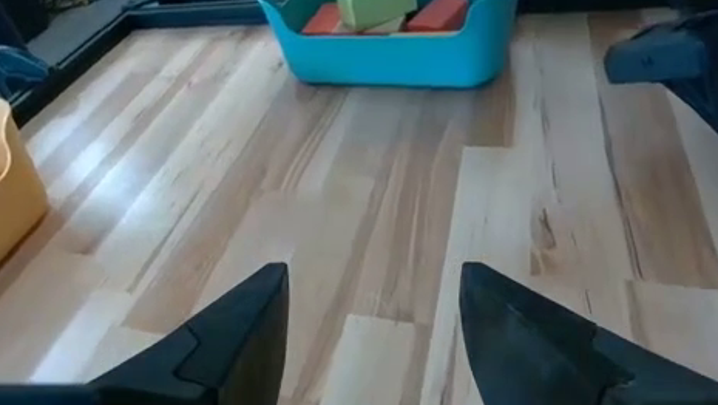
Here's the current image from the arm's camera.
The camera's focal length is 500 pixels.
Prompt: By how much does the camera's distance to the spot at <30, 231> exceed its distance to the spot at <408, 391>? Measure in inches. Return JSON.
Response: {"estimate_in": 4.6}

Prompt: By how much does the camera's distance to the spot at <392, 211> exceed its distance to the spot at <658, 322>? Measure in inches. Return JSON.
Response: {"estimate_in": 3.0}

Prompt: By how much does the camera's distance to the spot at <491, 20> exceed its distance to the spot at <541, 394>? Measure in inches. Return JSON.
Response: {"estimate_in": 10.5}

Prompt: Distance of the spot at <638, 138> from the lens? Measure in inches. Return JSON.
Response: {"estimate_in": 12.8}

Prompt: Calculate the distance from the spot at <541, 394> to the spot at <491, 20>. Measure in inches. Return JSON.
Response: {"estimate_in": 12.3}

